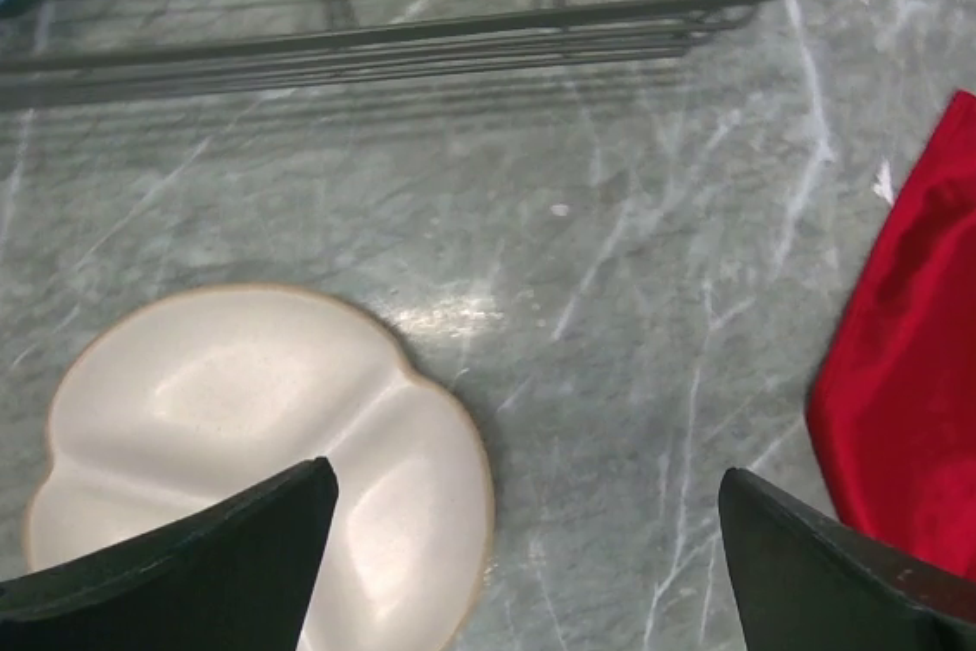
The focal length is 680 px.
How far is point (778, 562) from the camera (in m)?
0.112
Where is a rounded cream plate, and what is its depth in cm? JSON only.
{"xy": [225, 385], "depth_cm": 32.3}
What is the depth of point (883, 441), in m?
0.367
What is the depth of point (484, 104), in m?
0.341
